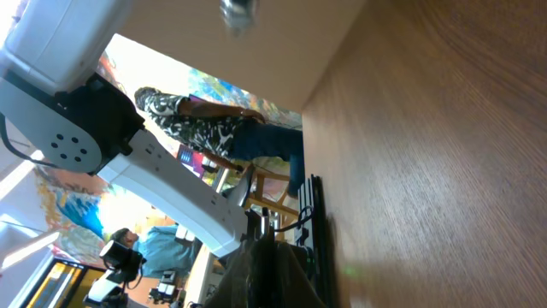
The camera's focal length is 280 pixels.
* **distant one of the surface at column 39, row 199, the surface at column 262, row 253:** the surface at column 39, row 199
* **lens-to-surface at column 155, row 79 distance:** 2.24 m
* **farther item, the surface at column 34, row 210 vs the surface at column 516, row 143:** the surface at column 34, row 210
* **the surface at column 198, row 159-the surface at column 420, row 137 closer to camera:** the surface at column 420, row 137
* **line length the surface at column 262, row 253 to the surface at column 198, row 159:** 2.18 m
